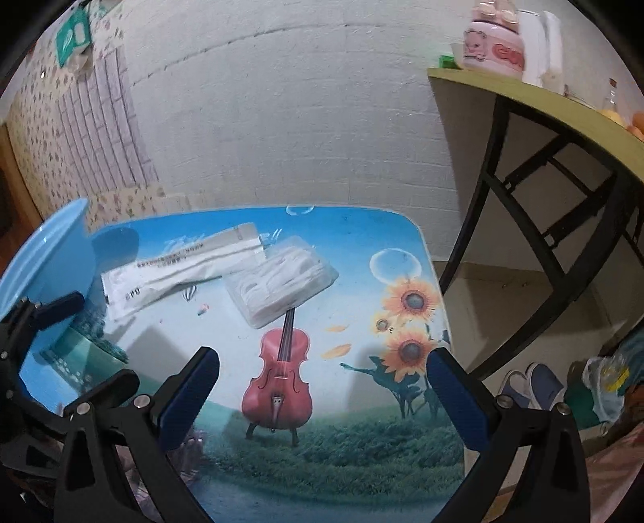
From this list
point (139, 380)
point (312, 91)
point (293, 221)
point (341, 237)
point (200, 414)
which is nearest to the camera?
point (139, 380)

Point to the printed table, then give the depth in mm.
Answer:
(342, 314), 189 mm

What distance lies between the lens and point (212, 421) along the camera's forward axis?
13.0 centimetres

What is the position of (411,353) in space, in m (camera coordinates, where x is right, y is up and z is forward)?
(0.063, -0.056, 0.162)

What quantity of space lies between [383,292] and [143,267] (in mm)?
234

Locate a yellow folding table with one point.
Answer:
[543,105]

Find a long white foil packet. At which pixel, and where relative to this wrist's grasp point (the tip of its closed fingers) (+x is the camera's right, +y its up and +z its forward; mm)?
[177,270], offset (-140, 42, 76)

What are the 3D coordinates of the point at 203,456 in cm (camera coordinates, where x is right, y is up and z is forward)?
(-7.7, -11.6, 11.2)

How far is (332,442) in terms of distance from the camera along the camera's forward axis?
12.3 cm

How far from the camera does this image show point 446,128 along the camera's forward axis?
517 millimetres

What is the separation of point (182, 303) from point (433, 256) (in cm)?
86.4

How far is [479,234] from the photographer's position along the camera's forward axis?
2.470 feet

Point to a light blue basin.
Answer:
(44, 258)

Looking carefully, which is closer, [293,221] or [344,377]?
[344,377]

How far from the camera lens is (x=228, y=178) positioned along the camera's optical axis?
72.4 cm

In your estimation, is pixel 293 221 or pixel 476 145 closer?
pixel 293 221

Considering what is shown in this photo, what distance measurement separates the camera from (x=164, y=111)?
527 millimetres

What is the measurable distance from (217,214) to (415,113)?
0.550 m

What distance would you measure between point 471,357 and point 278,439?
0.813 metres

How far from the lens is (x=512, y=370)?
0.608m

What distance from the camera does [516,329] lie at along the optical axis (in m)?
0.740
